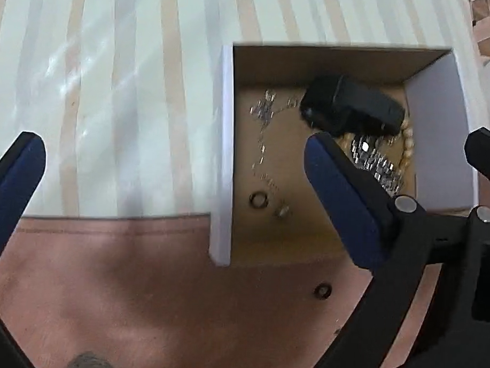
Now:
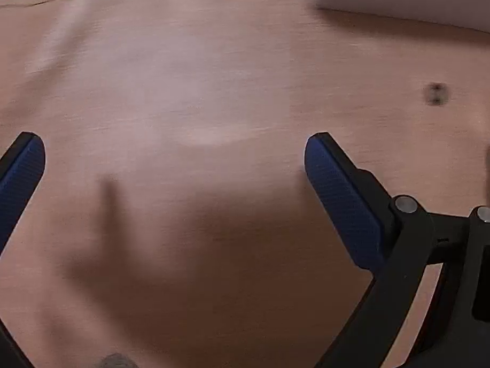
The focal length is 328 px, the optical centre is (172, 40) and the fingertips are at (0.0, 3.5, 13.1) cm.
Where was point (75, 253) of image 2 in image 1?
out of view
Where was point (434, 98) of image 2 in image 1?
[322, 291]
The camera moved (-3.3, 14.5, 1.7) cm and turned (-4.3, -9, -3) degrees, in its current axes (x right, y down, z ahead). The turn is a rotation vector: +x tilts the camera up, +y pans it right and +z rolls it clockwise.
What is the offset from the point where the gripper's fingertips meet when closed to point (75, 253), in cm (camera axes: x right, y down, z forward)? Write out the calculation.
In image 1: out of view, so can't triangulate
Depth: about 14.4 cm
Right of the camera: about -5.2 cm
Down from the camera: about 11.5 cm
From the fingertips = (right, down, depth) - fingertips = (-5.2, 11.5, 14.4) - (0.0, 3.5, 13.1) = (-5.2, 8.0, 1.3) cm
Would the fingertips close on that exact spot? no
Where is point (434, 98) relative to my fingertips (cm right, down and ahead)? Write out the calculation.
In image 1: (322, 291)
Lens distortion: too large to triangulate
Depth: about 14.6 cm
Right of the camera: about 15.5 cm
Down from the camera: about 3.4 cm
From the fingertips = (right, down, depth) - fingertips = (15.5, 3.4, 14.6) - (0.0, 3.5, 13.1) = (15.5, -0.1, 1.5) cm
Would the fingertips close on that exact spot? no
